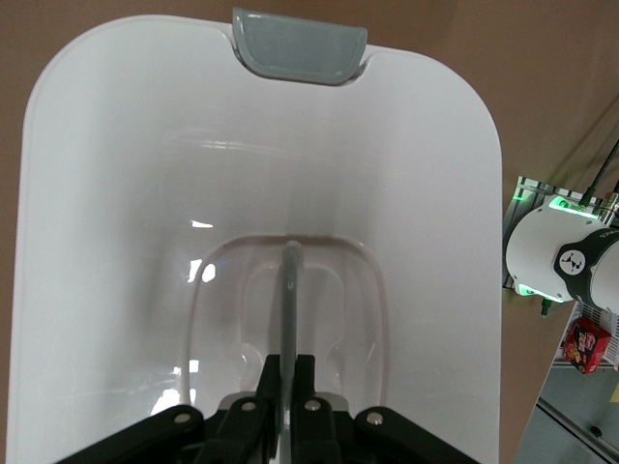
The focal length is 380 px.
[request] If I'm looking through this camera, how far away is the grey clip?
[reply] 16.3 cm
[request] Determine the length of the grey clip.
[reply] 5.5 cm
